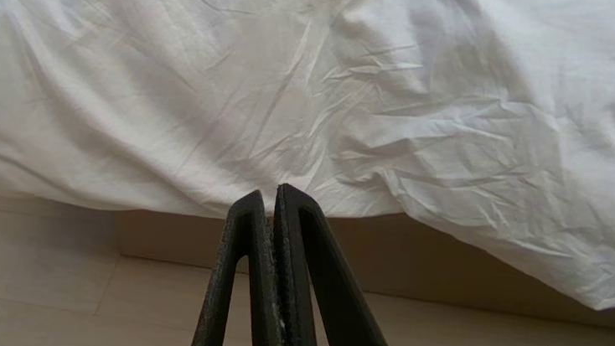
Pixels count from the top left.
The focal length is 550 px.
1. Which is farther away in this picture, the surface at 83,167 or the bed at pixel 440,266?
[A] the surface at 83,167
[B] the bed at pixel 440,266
B
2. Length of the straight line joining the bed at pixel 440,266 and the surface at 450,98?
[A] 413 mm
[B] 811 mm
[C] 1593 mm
A
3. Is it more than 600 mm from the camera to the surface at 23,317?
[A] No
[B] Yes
B
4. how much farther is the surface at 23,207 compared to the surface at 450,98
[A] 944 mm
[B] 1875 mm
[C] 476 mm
C
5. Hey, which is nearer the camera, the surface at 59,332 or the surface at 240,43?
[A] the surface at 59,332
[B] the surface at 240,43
B
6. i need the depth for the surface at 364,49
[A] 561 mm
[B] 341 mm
A
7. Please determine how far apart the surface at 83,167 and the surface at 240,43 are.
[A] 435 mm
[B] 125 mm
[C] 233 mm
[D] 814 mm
C
